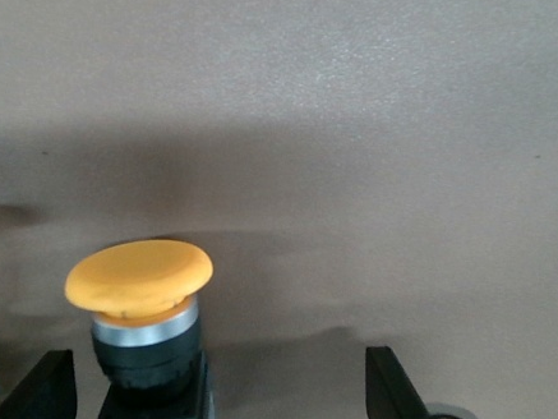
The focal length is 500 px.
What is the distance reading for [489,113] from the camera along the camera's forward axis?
0.526 ft

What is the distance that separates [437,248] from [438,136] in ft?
0.122

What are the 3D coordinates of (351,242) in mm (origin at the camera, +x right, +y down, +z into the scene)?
(24, 10, 164)

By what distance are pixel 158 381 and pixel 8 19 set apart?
11.5 cm

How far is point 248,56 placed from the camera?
5.92 inches

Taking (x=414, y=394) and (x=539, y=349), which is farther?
(x=539, y=349)

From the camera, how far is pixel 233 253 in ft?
0.532

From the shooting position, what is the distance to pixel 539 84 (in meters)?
0.160

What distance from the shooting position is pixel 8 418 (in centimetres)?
11.5

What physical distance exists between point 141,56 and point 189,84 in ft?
0.056

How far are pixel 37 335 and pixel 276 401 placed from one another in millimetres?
83

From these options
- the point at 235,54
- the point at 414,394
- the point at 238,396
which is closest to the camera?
the point at 414,394

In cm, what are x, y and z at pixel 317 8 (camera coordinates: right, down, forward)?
(1.2, -6.2, 14.9)

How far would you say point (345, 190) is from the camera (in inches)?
6.34

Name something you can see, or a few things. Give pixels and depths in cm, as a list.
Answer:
- button (138, 279): 12.9 cm

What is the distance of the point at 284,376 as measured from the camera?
0.563 ft

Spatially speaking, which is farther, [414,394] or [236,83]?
[236,83]

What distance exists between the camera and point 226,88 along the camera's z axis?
0.152 metres
